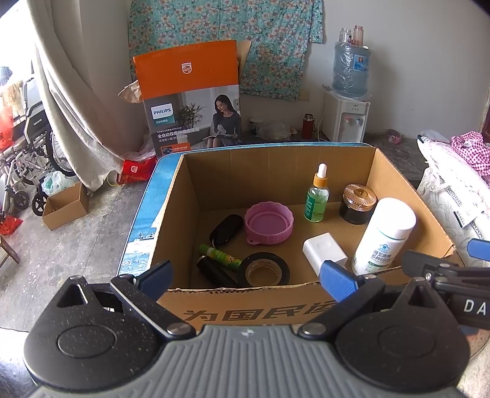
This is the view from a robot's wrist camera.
the green dropper bottle @ <317, 196> - width: 3 centimetres
more distant: the green dropper bottle @ <317, 196> or the red flask: The red flask
the white vitamin bottle @ <384, 237> compared to the pink lid, nearer: The white vitamin bottle
farther item, the black cylinder vs the cardboard box: The black cylinder
